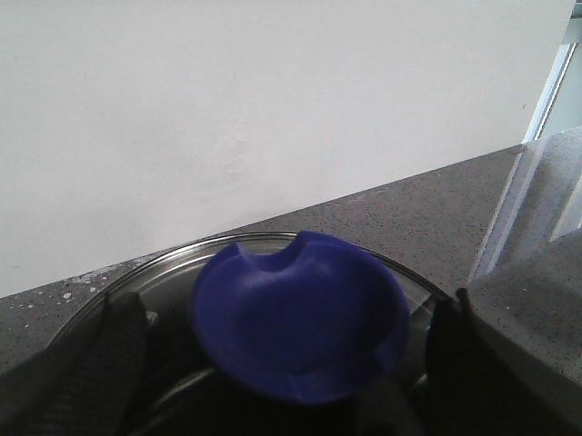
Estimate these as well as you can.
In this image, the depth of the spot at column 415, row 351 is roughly 168 mm.
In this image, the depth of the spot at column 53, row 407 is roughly 67 mm.
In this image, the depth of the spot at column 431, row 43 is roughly 483 mm.
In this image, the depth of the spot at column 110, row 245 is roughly 403 mm.
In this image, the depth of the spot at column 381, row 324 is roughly 129 mm.
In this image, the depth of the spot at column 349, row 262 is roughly 147 mm.
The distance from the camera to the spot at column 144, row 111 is 353 mm.
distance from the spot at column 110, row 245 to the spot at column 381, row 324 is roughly 332 mm
